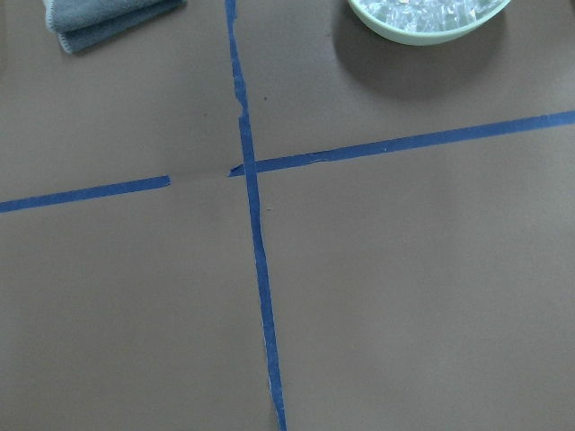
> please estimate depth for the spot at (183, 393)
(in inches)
14in
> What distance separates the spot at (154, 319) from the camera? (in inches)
14in
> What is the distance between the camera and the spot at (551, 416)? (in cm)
31cm
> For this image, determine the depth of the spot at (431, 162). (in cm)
33cm
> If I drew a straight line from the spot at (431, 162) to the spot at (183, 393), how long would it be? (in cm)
28cm
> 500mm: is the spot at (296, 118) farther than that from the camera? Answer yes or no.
no
